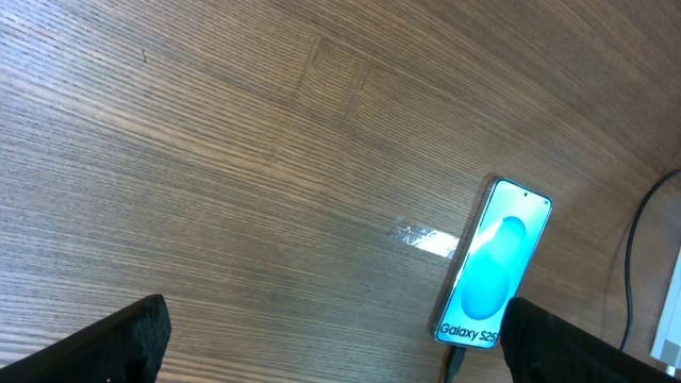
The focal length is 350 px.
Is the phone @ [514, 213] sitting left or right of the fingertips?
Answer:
The answer is right.
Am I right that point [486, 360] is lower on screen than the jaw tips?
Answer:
Yes.
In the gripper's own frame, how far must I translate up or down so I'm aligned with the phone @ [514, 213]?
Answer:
The gripper should go 2.7 inches down.
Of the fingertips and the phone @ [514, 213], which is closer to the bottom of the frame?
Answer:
The fingertips are closer to the bottom edge than the phone @ [514, 213].
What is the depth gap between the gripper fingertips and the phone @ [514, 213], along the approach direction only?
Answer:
Approx. 7.0 inches.
